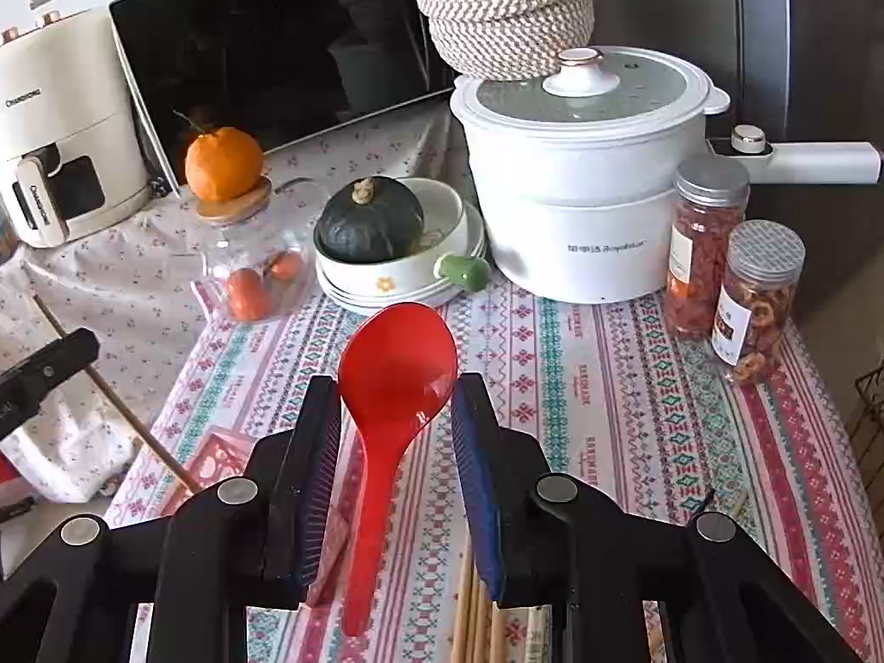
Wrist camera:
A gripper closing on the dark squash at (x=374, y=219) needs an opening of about 10.2 cm.
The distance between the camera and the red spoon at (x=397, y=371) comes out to 11.3 cm.
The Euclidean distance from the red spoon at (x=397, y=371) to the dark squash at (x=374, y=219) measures 36.8 cm.
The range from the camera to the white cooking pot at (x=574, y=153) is 35.8 cm.
